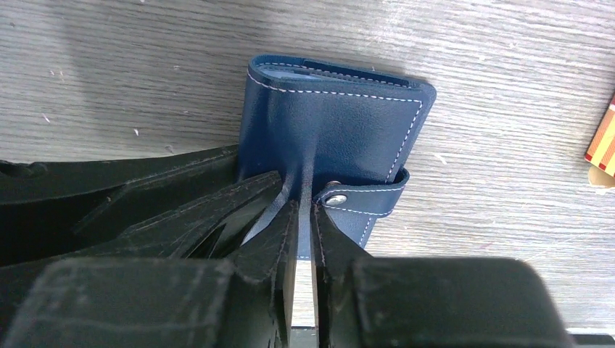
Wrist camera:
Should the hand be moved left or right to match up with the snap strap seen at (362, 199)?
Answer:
right
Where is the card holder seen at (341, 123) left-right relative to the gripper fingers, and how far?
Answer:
right: 1.5 cm
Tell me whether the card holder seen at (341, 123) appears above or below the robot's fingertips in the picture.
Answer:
above
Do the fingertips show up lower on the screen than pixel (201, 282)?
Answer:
no
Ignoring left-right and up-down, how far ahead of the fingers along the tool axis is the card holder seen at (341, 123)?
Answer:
0.9 cm
